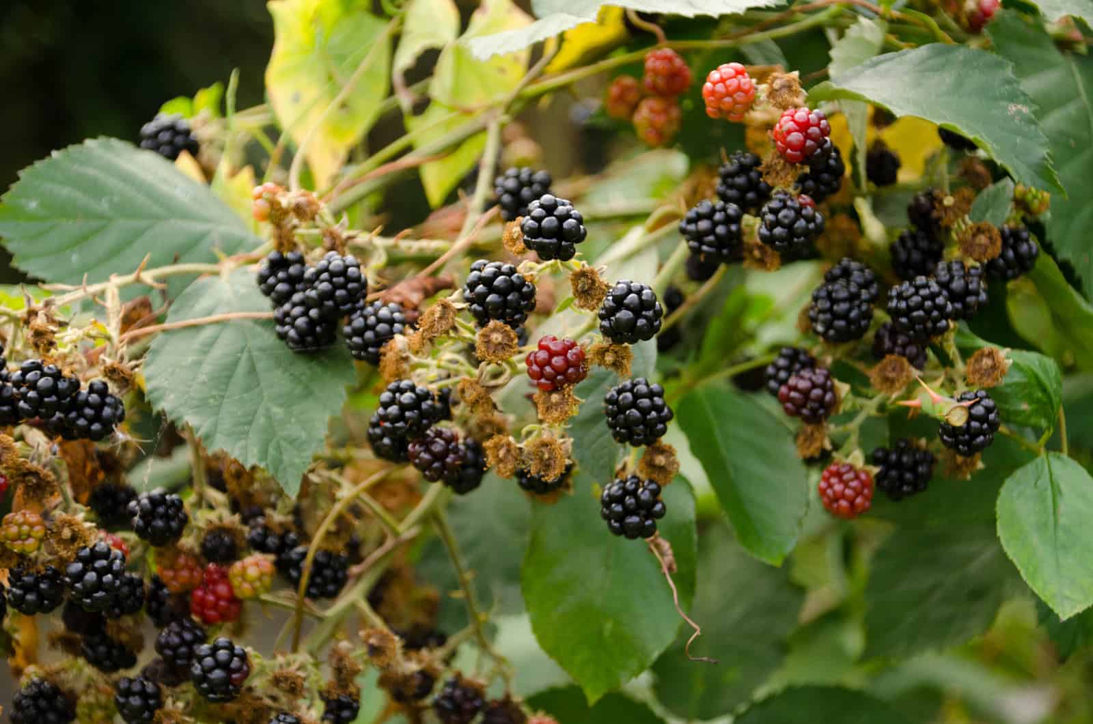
- width of the ripe black blackberry at column 499, row 293 in scene (meters): 0.018
